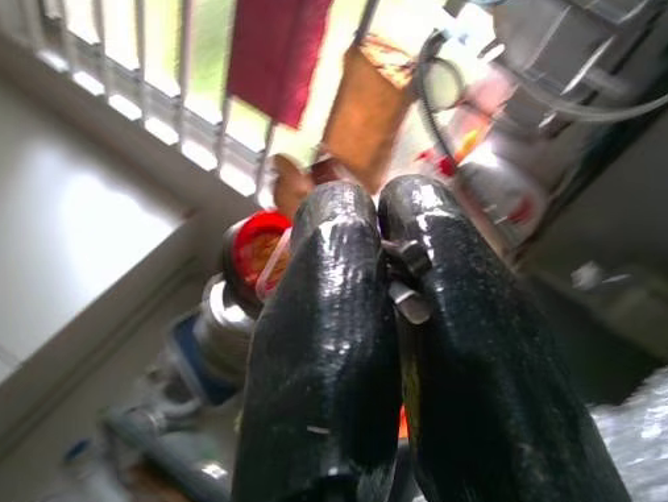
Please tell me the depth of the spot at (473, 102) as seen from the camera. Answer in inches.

Approximately 27.8 in.

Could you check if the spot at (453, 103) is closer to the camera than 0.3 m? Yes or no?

No.

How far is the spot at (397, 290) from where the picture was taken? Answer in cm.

Approximately 6.7 cm.

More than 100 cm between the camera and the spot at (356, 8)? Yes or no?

No.

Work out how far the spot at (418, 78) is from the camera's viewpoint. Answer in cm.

Approximately 71.1 cm.

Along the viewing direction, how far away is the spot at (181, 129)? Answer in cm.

Approximately 108.9 cm.

